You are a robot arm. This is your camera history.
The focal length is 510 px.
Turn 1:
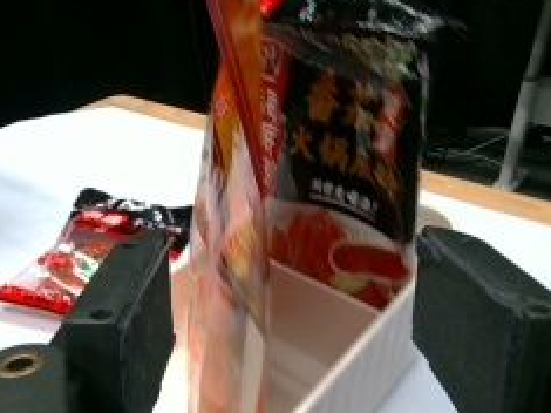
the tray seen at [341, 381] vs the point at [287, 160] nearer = the tray seen at [341, 381]
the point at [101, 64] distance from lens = 1.56 m
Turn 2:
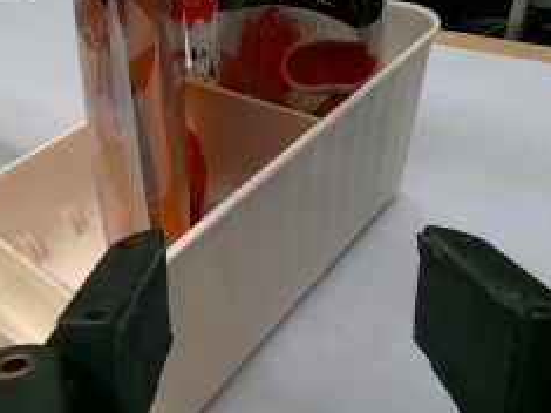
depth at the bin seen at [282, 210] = 0.17 m
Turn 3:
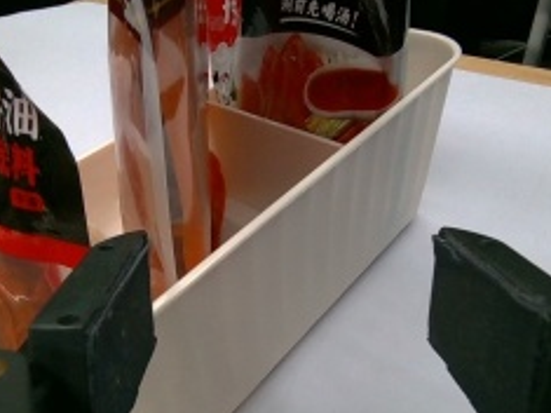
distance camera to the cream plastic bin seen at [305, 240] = 0.17 m
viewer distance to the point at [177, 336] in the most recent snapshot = 0.13 m
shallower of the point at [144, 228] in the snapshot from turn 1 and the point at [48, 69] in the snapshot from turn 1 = the point at [144, 228] in the snapshot from turn 1
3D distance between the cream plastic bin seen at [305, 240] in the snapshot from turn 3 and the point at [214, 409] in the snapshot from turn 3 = 0.07 m
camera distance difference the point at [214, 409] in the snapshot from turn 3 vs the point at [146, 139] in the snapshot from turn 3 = 0.06 m
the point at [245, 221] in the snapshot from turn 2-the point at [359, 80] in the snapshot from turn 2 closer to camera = the point at [245, 221] in the snapshot from turn 2
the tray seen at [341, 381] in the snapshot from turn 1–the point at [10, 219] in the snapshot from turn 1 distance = 0.39 m
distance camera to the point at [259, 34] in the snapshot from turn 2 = 0.23 m
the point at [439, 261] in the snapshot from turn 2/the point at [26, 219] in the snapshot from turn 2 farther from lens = the point at [26, 219] in the snapshot from turn 2
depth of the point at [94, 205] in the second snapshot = 0.27 m
